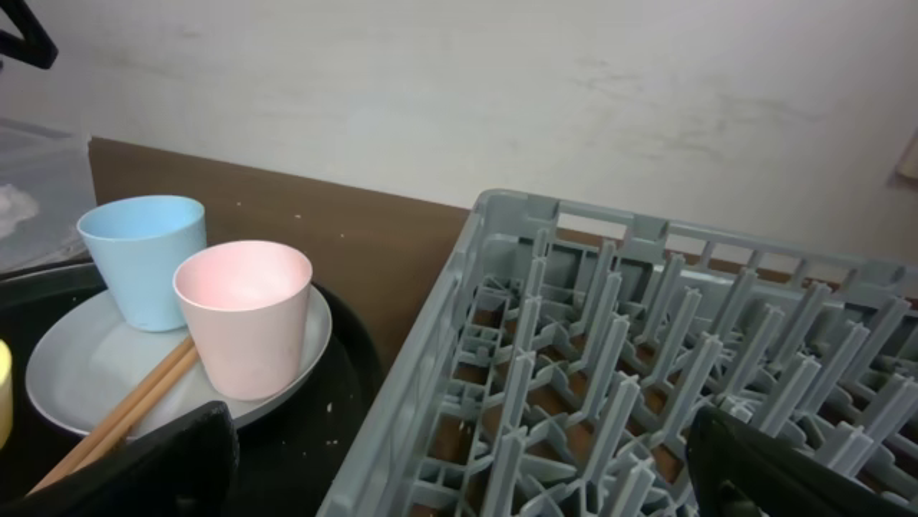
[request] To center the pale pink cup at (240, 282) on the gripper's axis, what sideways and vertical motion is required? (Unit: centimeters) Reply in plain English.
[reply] Shift 14.7 cm to the left and 7.5 cm down.
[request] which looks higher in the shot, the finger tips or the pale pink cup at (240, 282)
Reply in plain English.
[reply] In the shot, the pale pink cup at (240, 282) appears higher than the finger tips.
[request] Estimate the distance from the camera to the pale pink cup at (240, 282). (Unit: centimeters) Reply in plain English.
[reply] 31.4 cm, roughly.
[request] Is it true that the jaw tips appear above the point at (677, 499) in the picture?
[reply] Yes.
